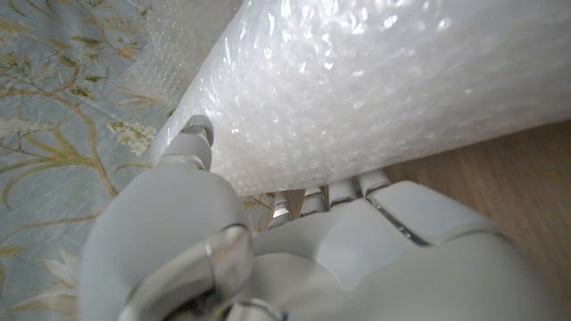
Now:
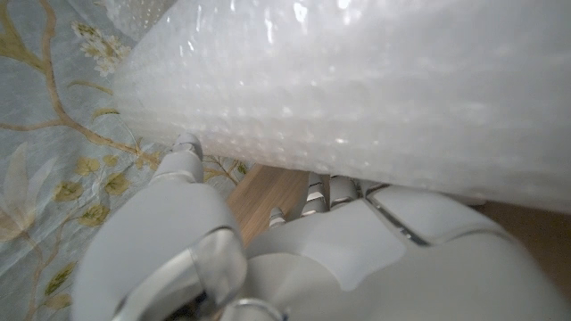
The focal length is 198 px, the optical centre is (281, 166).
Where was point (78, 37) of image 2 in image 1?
[113, 133]
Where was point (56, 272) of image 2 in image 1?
out of view
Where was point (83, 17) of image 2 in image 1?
[113, 116]
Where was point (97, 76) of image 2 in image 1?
[134, 156]
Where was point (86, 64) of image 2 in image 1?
[123, 150]
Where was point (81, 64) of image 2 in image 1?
[120, 152]
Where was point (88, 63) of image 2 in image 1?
[125, 149]
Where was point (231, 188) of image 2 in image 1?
[267, 213]
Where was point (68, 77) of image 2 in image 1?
[113, 164]
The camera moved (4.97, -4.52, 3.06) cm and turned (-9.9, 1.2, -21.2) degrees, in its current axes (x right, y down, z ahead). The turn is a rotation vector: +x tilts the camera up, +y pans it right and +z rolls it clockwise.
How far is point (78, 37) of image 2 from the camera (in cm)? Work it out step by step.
In image 1: (113, 133)
Lens distortion: small, but non-square pixels can throw off triangulation
Depth ≈ 31.8 cm
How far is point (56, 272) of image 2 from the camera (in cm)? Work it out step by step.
In image 1: out of view, so can't triangulate
Depth ≈ 26.9 cm
